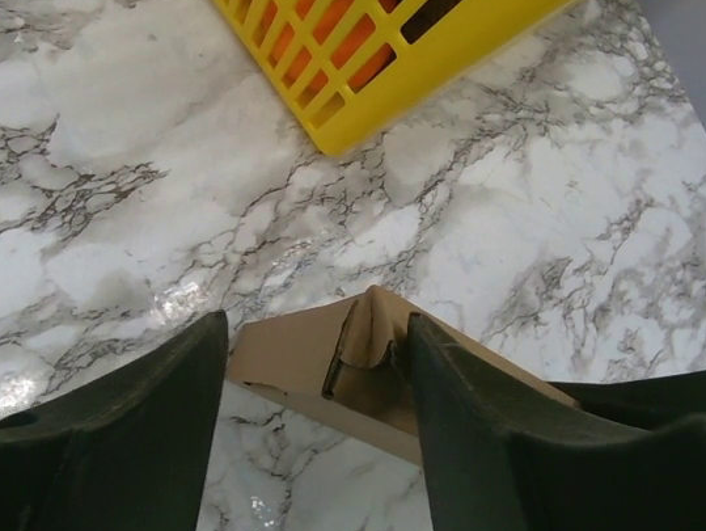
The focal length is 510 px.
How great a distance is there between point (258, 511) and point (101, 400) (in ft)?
0.654

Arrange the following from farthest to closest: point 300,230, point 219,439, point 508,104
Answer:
point 508,104
point 300,230
point 219,439

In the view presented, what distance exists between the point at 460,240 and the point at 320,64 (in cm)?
16.0

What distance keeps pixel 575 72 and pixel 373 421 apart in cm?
43.2

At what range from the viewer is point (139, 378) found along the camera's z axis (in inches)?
3.70

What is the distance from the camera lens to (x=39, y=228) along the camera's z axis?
23.6 centimetres

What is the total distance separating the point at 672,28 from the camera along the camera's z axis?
1.919 ft

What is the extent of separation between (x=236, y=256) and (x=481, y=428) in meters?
0.222

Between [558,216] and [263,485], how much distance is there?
300 millimetres

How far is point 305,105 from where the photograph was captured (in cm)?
29.4

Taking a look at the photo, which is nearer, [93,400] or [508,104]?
[93,400]

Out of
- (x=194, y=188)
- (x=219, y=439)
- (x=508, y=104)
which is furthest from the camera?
(x=508, y=104)

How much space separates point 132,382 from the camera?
9.2 centimetres

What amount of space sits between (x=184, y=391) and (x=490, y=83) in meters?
0.379

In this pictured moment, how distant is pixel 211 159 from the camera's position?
0.285 m

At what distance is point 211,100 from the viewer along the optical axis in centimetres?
29.3

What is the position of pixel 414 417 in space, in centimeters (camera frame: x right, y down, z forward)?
(1.9, 4.6, 15.7)

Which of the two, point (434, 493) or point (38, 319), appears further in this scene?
point (38, 319)

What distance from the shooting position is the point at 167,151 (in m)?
0.273

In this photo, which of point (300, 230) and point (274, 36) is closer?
point (274, 36)

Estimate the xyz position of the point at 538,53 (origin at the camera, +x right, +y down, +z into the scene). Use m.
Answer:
(0.164, -0.187, 0.452)

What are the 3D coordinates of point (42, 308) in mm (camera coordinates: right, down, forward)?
(-143, 20, 229)

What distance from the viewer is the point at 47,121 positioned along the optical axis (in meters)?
0.248
